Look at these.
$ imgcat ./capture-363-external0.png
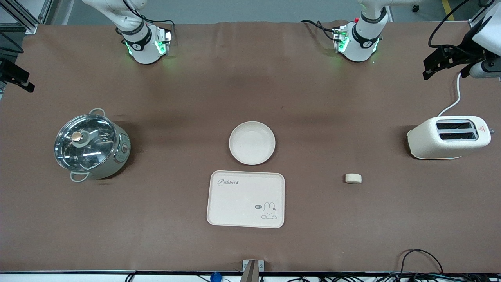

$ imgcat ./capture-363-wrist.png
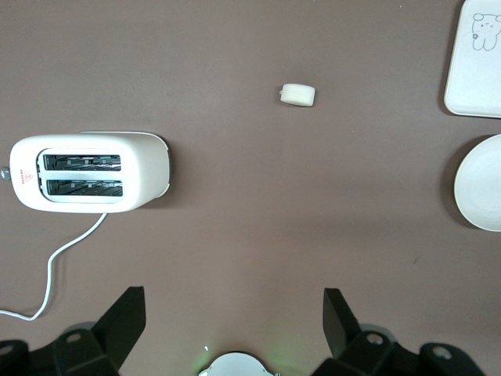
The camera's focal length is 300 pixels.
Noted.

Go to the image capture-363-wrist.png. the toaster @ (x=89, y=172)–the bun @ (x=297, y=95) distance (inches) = 15.6
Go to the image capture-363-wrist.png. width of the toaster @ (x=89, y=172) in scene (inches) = 5.2
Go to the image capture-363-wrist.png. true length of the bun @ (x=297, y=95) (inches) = 2.7
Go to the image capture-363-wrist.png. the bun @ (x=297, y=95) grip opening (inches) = 1.5
